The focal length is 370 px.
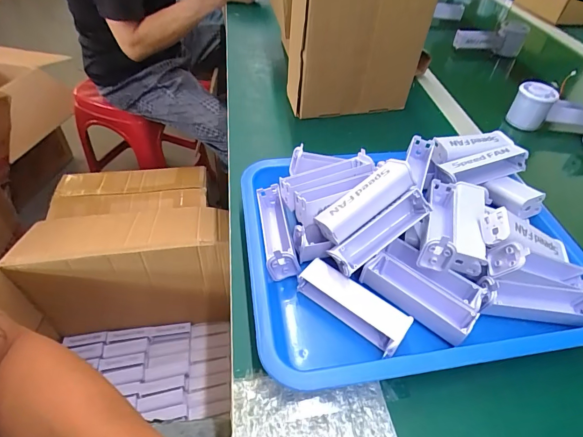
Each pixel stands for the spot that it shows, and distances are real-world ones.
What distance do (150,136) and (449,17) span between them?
95.6 cm

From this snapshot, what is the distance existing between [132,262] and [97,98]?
0.63m

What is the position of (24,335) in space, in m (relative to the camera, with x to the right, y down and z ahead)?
(-0.234, 0.102, 0.329)

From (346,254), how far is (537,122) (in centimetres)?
49.1

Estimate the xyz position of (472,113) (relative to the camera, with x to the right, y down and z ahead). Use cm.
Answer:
(49.9, -28.9, 99.2)

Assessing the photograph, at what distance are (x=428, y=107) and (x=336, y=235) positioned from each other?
0.43 metres

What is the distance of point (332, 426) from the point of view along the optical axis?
272 mm

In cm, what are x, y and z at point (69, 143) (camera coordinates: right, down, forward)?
(-98.8, -33.4, 165.7)

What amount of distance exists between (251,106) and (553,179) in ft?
1.74

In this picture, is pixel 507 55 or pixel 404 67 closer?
pixel 404 67

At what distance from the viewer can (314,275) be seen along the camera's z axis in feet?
1.12

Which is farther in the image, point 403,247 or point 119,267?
point 119,267

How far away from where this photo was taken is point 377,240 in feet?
1.18

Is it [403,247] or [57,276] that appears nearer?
[403,247]

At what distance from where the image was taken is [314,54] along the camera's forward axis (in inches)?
19.23

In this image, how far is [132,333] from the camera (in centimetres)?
96.9

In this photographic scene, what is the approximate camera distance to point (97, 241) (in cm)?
78.3

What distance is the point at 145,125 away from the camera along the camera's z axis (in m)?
1.12

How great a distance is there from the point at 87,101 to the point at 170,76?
342 mm

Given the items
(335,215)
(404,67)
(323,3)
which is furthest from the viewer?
(404,67)

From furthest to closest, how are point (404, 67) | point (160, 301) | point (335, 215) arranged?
point (160, 301), point (404, 67), point (335, 215)

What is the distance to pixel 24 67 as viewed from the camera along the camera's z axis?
1.55m

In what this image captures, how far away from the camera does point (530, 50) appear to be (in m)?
1.03
